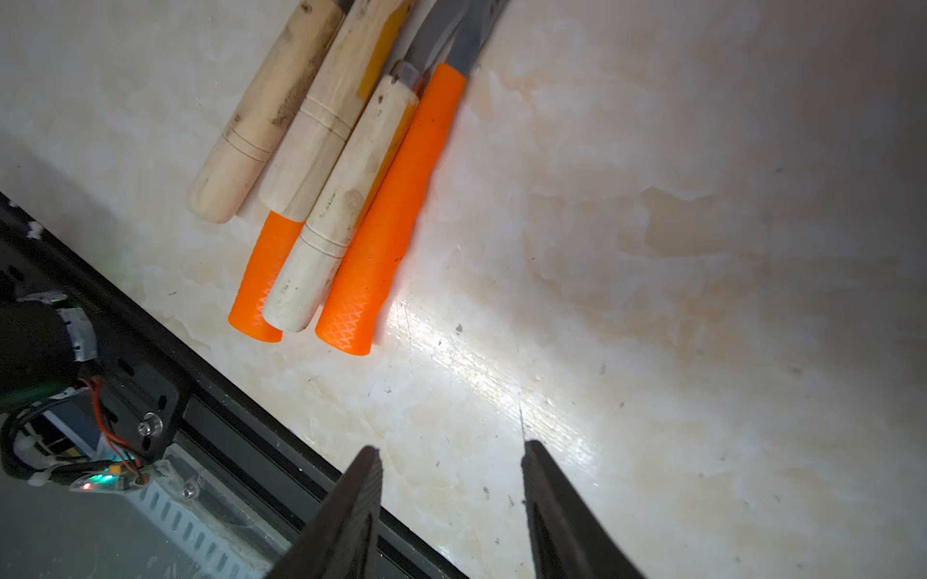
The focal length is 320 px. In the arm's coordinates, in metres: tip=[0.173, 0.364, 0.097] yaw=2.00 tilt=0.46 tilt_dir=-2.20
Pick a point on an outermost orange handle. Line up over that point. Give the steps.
Outermost orange handle: pixel (392, 215)
Going straight down, the gripper lands at: (492, 369)
Gap right in the picture ≈ -0.051 m
Gap up in the picture ≈ 0.077 m
Picture right, in the arm's axes = (cos(yaw), sin(yaw)) = (cos(2.00), sin(2.00)) = (-0.416, 0.909)
Picture up, in the arm's axes = (-sin(yaw), cos(yaw)) = (-0.909, -0.416)
Move = gap right × picture right + gap up × picture up = -0.051 × (-0.416, 0.909) + 0.077 × (-0.909, -0.416) = (-0.049, -0.078) m
New position = tip + move = (0.173, 0.364) + (-0.049, -0.078) = (0.124, 0.286) m
Distance to move = √((-0.049)² + (-0.078)²) = 0.092 m
Lined up before moving (within 0.02 m)? 0.092 ≥ 0.02, so no
